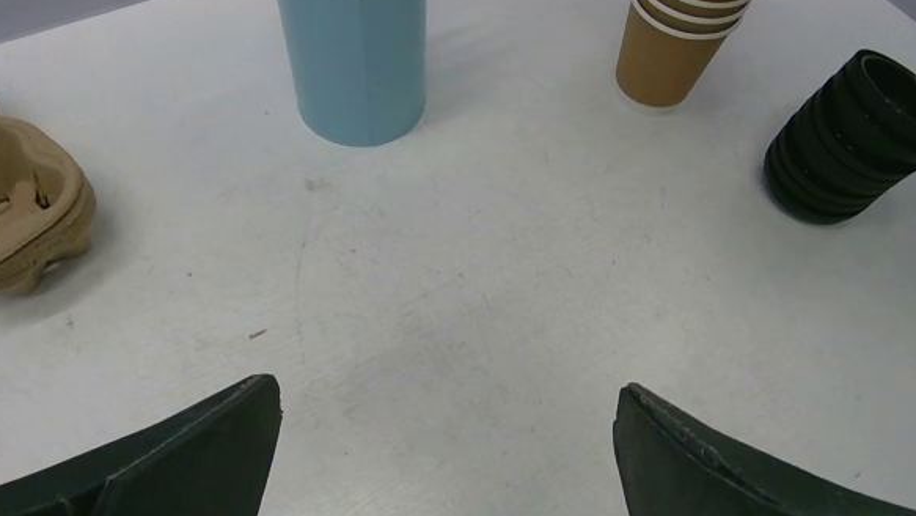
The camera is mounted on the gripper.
(1) Compared with the jaws, is the cup @ (354, 16) on the left or the right?
Solution: left
(2) how far ahead along the gripper direction is the cup @ (354, 16)
Solution: 31.3 centimeters
